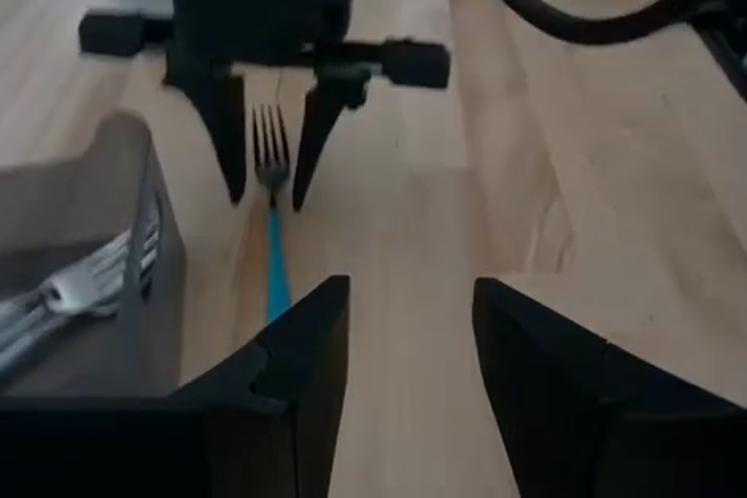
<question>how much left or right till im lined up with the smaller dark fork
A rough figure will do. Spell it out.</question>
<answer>Left seventy-six millimetres</answer>
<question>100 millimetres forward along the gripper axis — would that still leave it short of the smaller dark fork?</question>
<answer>Yes</answer>
